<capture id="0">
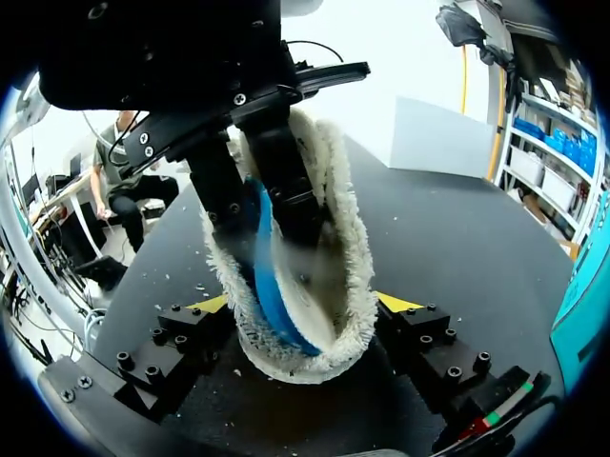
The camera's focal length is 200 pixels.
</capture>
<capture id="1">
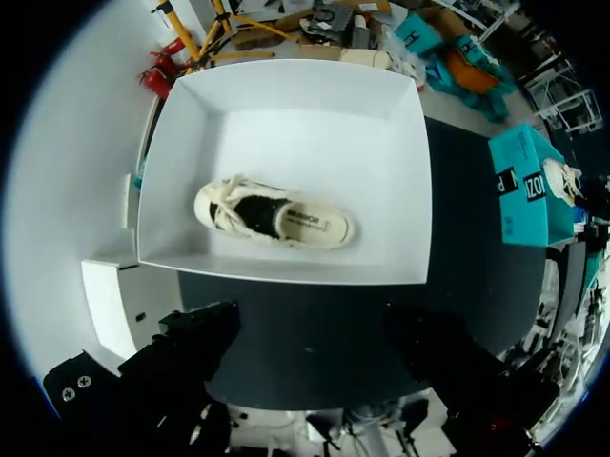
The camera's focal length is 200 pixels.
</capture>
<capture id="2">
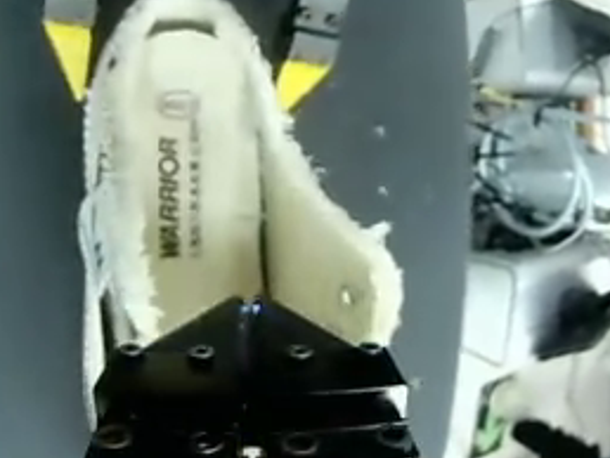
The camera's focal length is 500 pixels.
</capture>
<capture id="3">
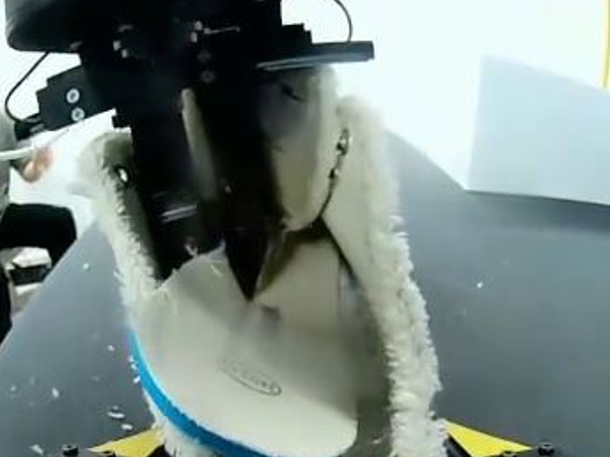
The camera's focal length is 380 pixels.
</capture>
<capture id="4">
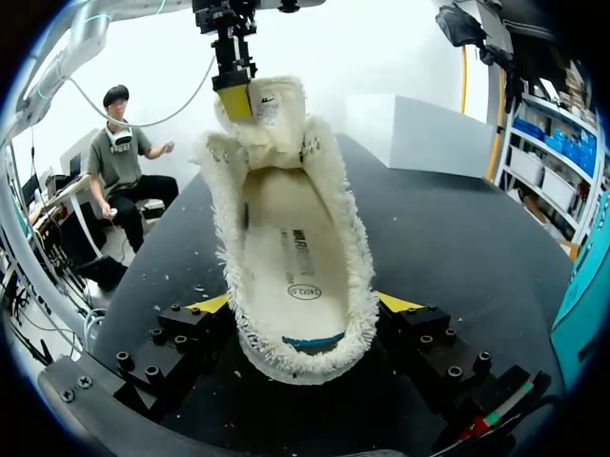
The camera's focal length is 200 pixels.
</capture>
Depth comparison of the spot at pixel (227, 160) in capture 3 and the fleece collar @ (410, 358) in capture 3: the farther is the spot at pixel (227, 160) in capture 3.
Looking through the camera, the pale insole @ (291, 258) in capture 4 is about 11.8 cm away.
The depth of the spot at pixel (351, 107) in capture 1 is 31.8 cm.
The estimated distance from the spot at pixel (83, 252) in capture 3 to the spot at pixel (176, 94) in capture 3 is 19.8 cm.
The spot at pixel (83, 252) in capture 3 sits 25.8 cm from the camera.
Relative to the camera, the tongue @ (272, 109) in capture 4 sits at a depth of 13.6 cm.
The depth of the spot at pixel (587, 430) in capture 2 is 179.4 cm.
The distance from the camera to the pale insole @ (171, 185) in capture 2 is 19.7 cm.
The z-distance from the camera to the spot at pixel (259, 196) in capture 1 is 27.7 cm.
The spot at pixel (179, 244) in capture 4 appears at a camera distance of 17.4 cm.
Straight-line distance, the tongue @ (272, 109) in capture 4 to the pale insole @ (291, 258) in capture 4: 11.2 cm.
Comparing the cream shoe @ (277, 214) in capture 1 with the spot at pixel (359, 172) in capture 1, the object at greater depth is the spot at pixel (359, 172) in capture 1.
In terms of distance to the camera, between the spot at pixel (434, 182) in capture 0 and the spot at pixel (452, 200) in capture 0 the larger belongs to the spot at pixel (434, 182) in capture 0.
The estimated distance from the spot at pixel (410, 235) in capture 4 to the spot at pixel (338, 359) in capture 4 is 15.7 cm.
